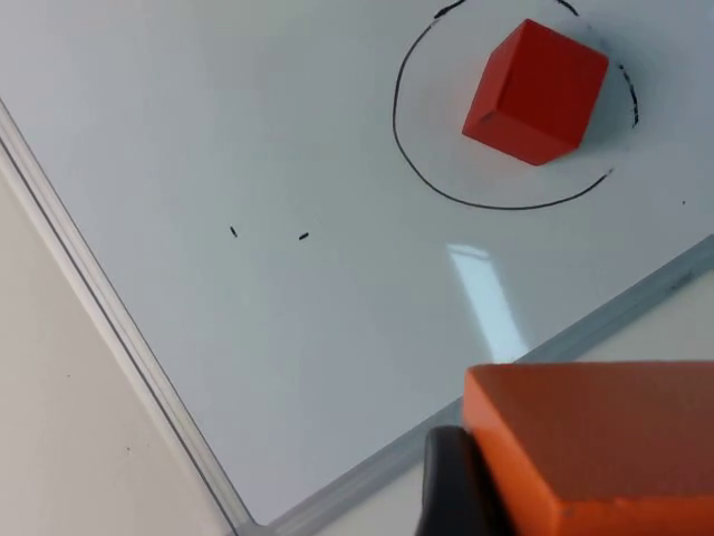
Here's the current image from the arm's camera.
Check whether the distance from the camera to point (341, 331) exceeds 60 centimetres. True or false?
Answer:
False.
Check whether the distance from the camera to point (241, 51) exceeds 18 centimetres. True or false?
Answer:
True.
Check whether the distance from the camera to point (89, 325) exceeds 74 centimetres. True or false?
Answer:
False.
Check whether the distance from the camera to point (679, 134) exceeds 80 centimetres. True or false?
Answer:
False.
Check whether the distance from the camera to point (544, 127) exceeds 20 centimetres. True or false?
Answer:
True.
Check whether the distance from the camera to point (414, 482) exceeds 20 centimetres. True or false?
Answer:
True.
